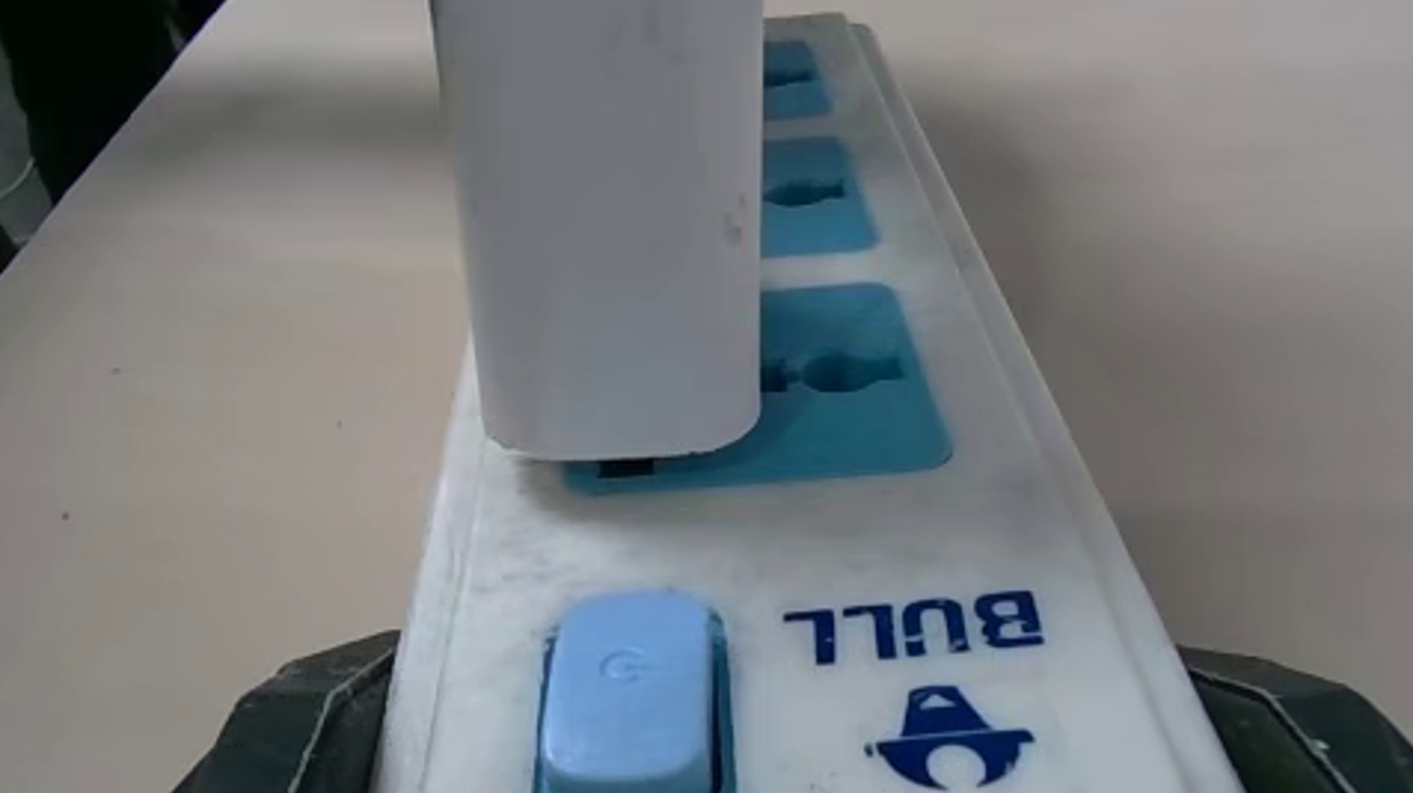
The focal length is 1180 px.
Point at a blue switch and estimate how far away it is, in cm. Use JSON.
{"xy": [636, 720], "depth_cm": 7.1}
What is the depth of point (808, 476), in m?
0.09
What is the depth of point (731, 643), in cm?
7.9
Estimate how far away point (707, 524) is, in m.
0.09
